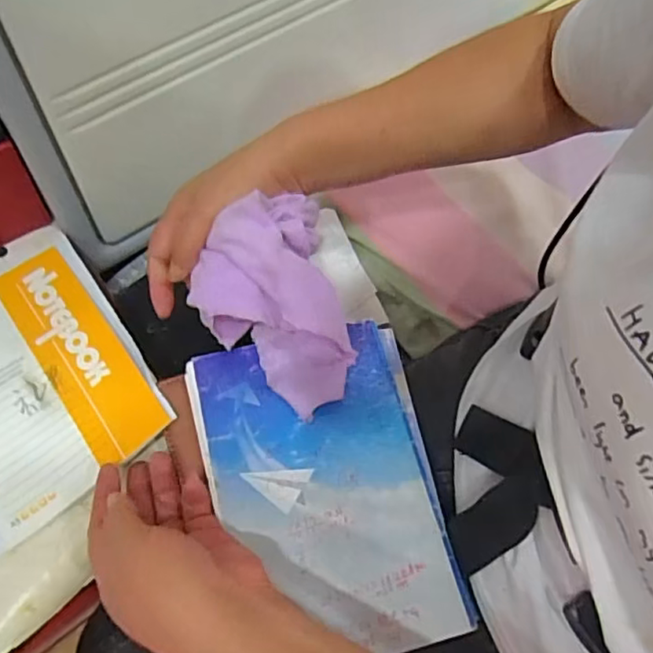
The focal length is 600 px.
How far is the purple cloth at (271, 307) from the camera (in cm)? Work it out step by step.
Opposite edges: (250, 194), (307, 419)
Real size ≈ 15.8 cm
Size in pixels = √((307 − 250)² + (419 − 194)²) = 232 px
Depth = focal length × real size ÷ size in pixels = 600 × 15.8 ÷ 232 = 40.9 cm
